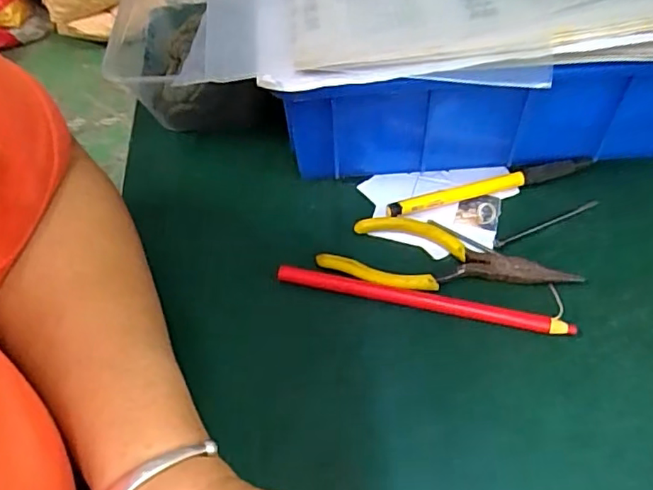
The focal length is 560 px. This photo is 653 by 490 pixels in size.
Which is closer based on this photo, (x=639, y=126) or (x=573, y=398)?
(x=573, y=398)

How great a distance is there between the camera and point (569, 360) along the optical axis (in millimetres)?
291

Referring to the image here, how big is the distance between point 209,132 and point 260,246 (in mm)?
104

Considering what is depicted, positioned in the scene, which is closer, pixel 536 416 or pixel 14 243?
pixel 14 243

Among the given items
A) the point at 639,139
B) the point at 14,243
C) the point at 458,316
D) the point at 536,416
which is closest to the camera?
the point at 14,243

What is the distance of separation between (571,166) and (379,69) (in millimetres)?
150

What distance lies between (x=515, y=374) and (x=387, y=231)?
0.357 feet

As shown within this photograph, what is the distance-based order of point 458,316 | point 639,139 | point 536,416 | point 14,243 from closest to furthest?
point 14,243, point 536,416, point 458,316, point 639,139

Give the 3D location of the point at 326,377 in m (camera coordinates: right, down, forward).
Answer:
(0.000, 0.069, 0.293)

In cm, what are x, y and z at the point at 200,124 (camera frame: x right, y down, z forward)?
(-8.9, -8.6, 39.8)

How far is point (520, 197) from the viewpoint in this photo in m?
0.347

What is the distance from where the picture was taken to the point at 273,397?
0.944 ft

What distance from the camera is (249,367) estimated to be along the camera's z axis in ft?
0.972

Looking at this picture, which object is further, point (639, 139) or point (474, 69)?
point (639, 139)

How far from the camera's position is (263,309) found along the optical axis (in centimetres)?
31.6

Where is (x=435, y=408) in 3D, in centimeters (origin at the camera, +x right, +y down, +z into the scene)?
(5.5, 8.3, 28.3)

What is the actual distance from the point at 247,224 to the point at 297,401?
126 mm

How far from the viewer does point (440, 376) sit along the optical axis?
292 mm

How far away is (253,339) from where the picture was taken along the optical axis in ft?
1.003

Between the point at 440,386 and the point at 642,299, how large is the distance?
4.87 inches

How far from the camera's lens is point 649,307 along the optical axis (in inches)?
12.01

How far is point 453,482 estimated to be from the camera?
10.31 inches

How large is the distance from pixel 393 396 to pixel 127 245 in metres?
0.152
